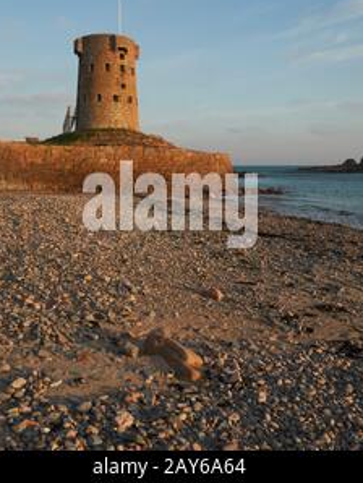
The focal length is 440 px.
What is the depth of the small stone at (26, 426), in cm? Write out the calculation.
Opposite edges: (13, 430), (36, 421)
Real size: about 25.4 cm
Apparent size = sqrt((36 - 13)^2 + (430 - 421)^2) = 25 px
Depth = focal length * real size / apparent size = 440 * 25.4 / 25 = 447.0 cm
